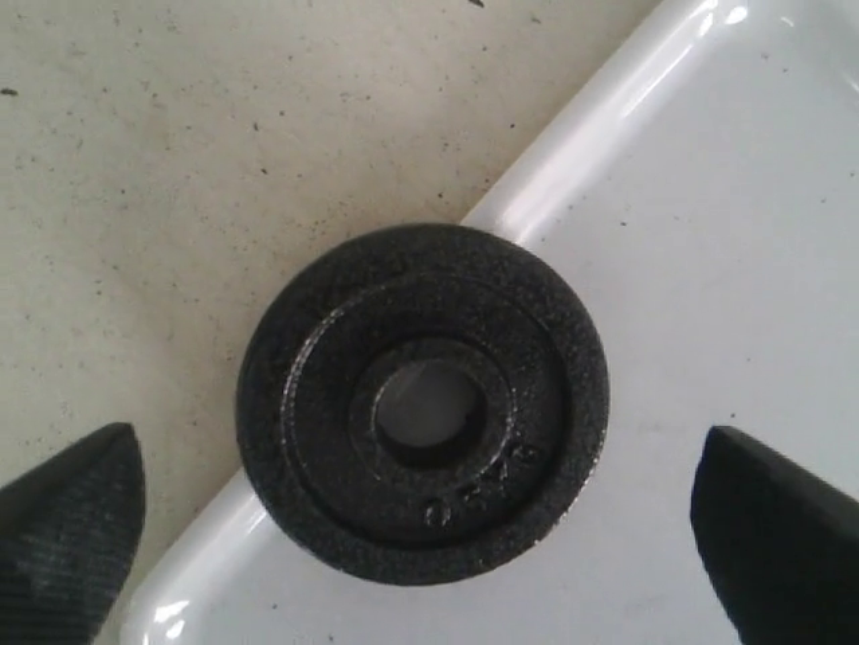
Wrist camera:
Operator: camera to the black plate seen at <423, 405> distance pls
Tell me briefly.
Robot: Maybe 17.3 centimeters.
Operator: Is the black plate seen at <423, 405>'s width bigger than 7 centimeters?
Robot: Yep.
